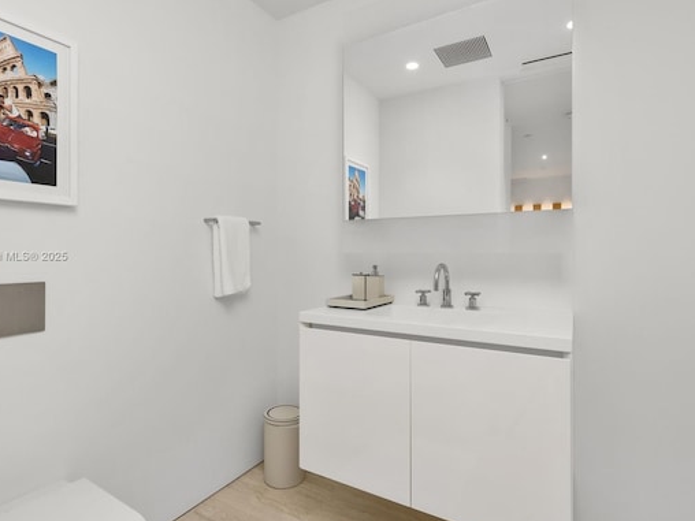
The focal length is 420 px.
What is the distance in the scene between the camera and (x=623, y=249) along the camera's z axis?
1.54 m

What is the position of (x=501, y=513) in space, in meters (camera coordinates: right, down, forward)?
(0.48, 0.78, 1.34)

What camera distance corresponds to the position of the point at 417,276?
6.38ft

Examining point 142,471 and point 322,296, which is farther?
point 322,296

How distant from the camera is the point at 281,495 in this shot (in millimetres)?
1938

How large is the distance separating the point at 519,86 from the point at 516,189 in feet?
1.31

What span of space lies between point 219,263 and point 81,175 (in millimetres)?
658

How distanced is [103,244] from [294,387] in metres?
1.23

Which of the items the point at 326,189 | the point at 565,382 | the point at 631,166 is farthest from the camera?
the point at 326,189

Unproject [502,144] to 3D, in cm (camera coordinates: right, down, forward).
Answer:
(61, -46, 170)

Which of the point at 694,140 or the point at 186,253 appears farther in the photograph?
the point at 186,253

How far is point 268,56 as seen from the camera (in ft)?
7.42

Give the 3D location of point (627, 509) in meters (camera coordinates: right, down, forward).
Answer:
(0.99, 0.88, 1.55)

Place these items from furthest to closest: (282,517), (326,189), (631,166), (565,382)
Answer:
(326,189) > (282,517) > (631,166) > (565,382)

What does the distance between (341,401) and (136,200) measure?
1105mm

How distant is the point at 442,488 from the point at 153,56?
1.93m

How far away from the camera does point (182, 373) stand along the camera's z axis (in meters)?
1.79

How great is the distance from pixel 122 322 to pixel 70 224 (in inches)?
15.6

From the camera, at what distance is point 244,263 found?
78.8 inches

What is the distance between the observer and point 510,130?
168 centimetres

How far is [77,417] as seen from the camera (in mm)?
1398

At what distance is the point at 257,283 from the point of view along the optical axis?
220 cm

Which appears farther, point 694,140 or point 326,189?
point 326,189
